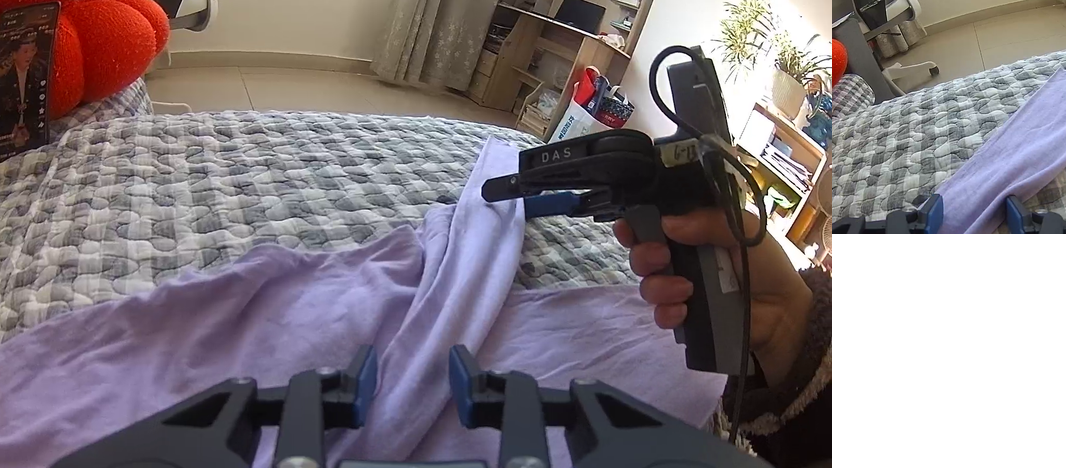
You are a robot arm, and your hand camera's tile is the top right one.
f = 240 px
The offset in depth of the spot at (1039, 106) relative to the spot at (1061, 129) is 5.7 cm.
The offset in depth of the spot at (961, 136) relative to the sleeve at pixel (1039, 140) is 7.1 cm.
The offset in depth of the spot at (918, 67) relative to the spot at (1065, 110) is 113.3 cm.
Relative to the camera, the spot at (868, 210) sits at a depth of 20.0 cm.
The distance of the spot at (1061, 129) from the sleeve at pixel (1039, 140) is about 2.0 cm.
The image puts the spot at (908, 173) at a depth of 22.2 cm.
